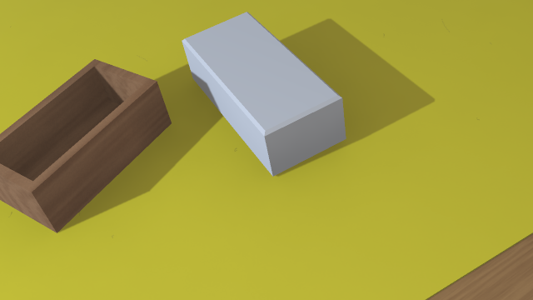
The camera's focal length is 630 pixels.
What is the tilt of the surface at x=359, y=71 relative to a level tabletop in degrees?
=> 0
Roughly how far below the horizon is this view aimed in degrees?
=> 44
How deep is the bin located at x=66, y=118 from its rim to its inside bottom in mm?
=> 21
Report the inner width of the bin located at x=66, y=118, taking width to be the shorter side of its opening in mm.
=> 32
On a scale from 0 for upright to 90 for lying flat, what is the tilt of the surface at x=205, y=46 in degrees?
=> 90
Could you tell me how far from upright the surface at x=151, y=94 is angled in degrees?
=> 0
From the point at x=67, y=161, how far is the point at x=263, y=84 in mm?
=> 85
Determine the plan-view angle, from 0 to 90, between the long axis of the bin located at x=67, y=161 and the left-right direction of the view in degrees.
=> 55
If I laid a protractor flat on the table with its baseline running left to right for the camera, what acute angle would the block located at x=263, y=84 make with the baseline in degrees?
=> 61
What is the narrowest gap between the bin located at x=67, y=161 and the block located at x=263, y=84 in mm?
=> 22
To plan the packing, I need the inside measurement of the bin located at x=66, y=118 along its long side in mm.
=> 65
